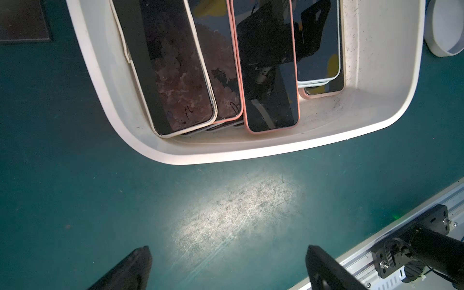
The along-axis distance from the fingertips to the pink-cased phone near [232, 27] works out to 0.15 m.
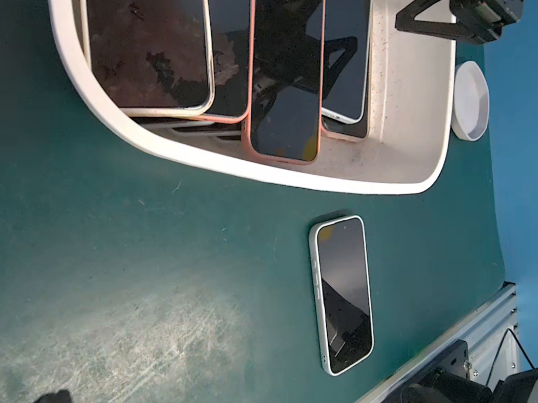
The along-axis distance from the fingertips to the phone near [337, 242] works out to 0.24 m.
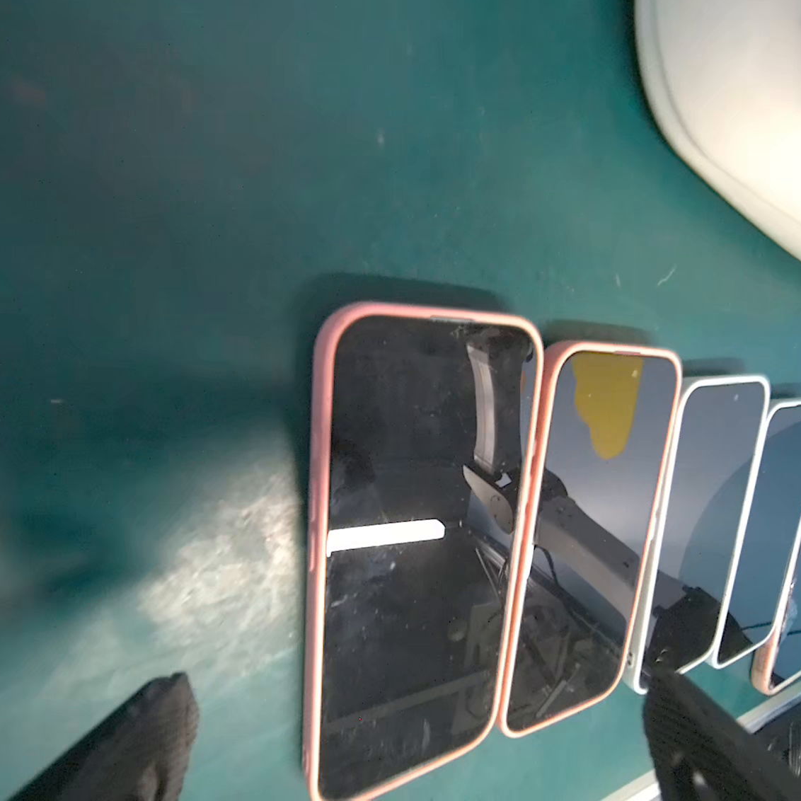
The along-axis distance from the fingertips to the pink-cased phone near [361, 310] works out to 0.06 m.
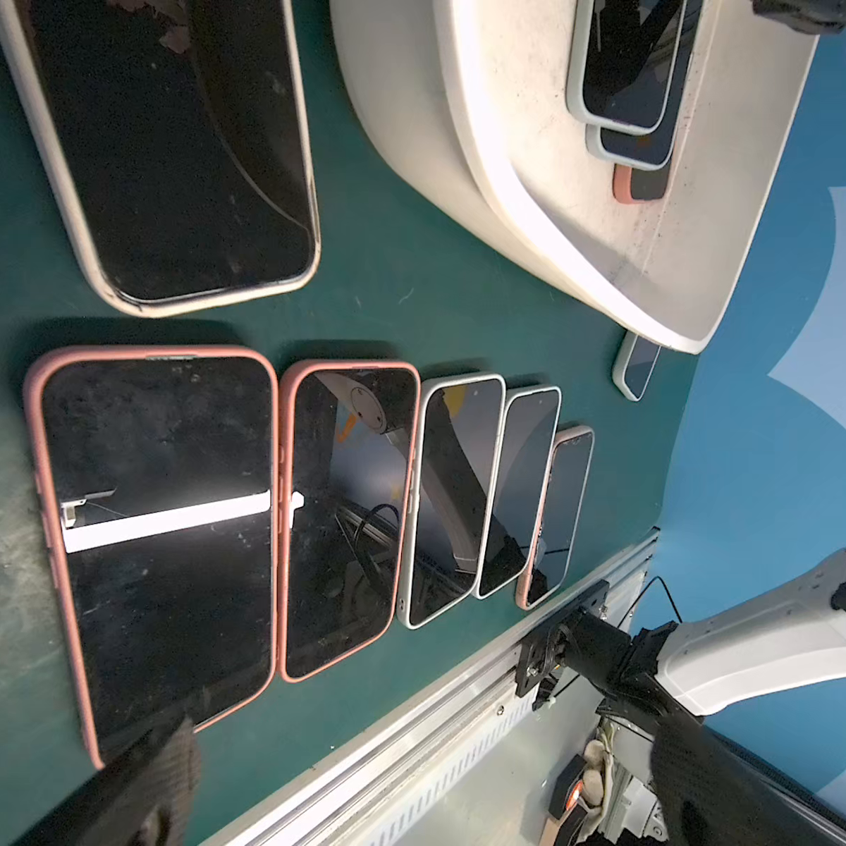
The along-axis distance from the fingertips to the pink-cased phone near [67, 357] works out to 0.07 m.
